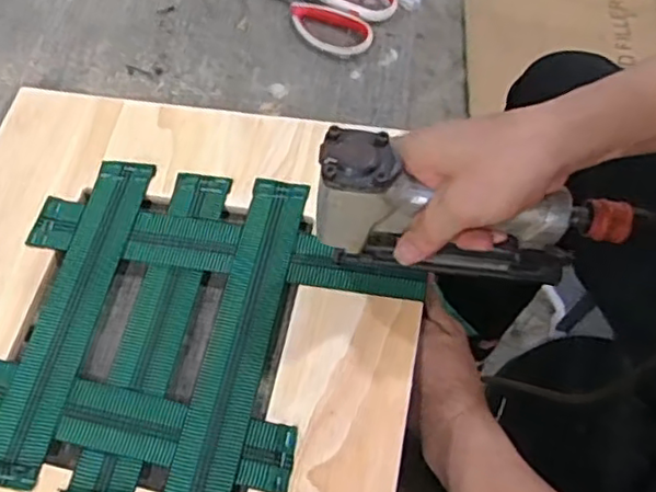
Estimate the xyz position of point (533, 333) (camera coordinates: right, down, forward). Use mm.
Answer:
(323, 137, 1090)

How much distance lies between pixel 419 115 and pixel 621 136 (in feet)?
2.954

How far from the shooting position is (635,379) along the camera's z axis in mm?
606

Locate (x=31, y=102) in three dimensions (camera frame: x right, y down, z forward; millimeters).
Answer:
(-276, -134, 647)

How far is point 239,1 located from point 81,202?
0.895 ft

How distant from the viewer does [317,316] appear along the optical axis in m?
0.542

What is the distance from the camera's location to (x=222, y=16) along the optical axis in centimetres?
71.0

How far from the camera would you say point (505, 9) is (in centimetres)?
140.5

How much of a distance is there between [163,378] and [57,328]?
0.095m

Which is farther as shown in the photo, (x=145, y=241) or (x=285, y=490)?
(x=145, y=241)

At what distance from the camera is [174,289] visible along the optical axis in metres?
0.557

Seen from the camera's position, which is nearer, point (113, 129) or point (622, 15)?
point (113, 129)

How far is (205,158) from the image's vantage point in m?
0.610

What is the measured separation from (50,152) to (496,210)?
40.4 cm

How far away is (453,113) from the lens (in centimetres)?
131.5

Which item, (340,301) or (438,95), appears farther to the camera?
(438,95)

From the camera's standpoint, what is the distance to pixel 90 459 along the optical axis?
49.0cm

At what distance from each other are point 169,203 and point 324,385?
21.0cm

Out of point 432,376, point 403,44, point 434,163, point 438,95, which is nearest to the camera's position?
point 434,163

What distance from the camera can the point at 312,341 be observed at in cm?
53.3

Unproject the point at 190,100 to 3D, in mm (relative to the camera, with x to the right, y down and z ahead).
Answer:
(-130, -137, 655)

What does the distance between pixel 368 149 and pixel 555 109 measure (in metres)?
0.115

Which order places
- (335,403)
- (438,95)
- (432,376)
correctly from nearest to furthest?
(335,403) → (432,376) → (438,95)
